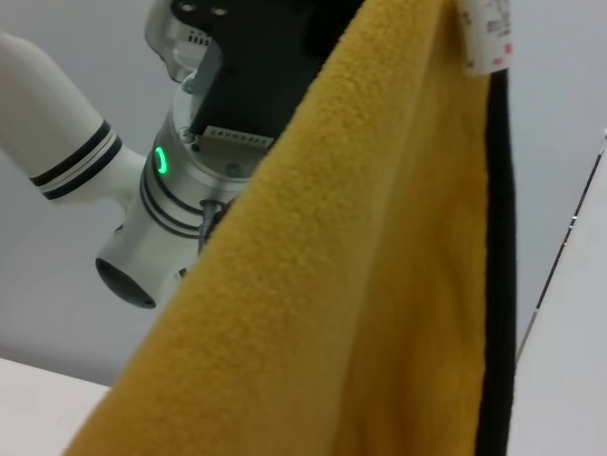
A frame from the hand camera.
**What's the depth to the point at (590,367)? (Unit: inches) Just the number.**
27.5

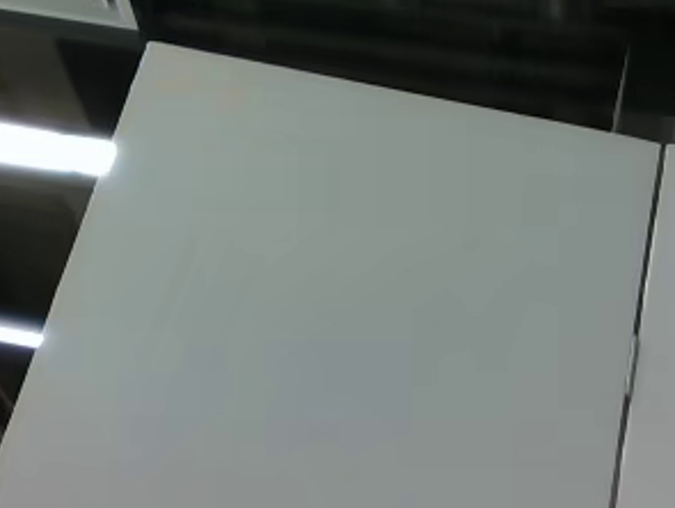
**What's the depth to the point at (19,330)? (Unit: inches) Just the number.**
193.6

